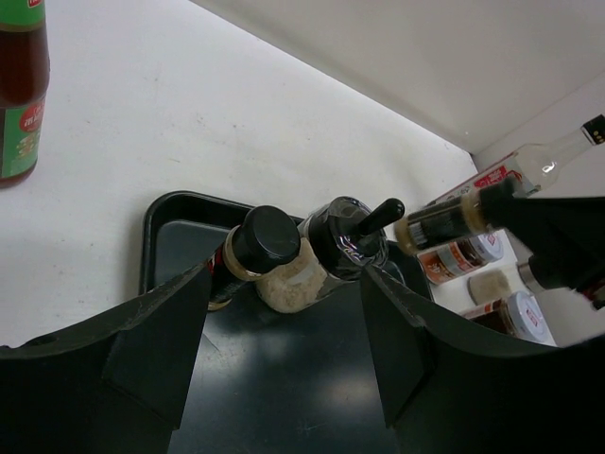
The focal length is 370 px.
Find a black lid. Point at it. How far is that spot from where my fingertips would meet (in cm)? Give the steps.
Where the fingertips would meet: at (283, 273), depth ≈ 14.9 cm
Black lid: at (266, 241), depth ≈ 22.3 cm
Ahead = object depth - fingertip depth = 22.3 - 14.9 = 7.4 cm
Right of the fingertips ≈ -1.3 cm
Down from the fingertips ≈ -1.1 cm
Distance = √(ahead² + right² + down²) = √(7.4² + (-1.3)² + (-1.1)²) = 7.6 cm
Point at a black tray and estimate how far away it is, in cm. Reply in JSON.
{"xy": [285, 383], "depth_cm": 30.5}
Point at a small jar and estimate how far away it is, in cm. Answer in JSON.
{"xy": [452, 260], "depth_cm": 46.6}
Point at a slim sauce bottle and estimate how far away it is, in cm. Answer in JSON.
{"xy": [24, 47], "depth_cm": 17.5}
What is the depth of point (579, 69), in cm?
71.4
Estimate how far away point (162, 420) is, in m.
0.101
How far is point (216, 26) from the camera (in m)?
0.486
